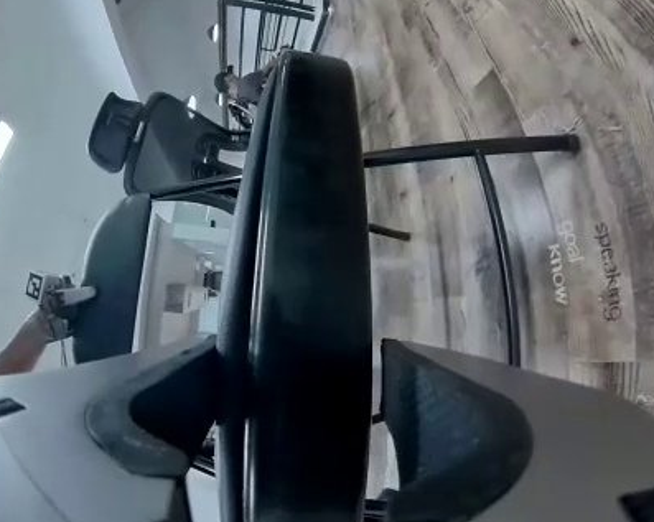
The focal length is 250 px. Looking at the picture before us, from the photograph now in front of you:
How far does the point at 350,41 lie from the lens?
3.329 ft

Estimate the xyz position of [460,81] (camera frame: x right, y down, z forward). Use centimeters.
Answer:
(30.8, -38.2, 43.5)

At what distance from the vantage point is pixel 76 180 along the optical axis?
2670 mm

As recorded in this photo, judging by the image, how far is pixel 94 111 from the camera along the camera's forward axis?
7.081 ft

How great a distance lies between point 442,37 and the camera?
1.472 ft

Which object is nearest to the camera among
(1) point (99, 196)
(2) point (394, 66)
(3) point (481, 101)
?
(3) point (481, 101)

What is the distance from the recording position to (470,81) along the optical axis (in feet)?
1.348

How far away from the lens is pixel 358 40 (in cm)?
91.8

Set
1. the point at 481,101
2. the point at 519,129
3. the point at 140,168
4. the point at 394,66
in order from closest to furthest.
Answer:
the point at 519,129, the point at 481,101, the point at 394,66, the point at 140,168

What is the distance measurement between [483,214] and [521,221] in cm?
7.6

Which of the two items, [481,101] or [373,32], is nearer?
[481,101]

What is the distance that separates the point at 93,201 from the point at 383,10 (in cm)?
501.3

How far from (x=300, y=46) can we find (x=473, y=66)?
2.510m

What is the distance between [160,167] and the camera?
0.847 m

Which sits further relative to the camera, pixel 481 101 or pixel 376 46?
pixel 376 46

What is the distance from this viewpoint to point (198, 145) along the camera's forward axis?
973mm

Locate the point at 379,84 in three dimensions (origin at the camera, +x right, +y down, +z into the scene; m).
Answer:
(0.212, -0.646, 0.783)

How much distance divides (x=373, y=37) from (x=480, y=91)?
70.9cm

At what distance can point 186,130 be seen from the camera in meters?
0.918

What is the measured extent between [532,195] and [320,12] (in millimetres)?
2327

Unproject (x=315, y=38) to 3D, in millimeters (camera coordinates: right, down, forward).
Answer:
(-62, -1999, 1722)

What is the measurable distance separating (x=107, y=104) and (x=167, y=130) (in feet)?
0.905
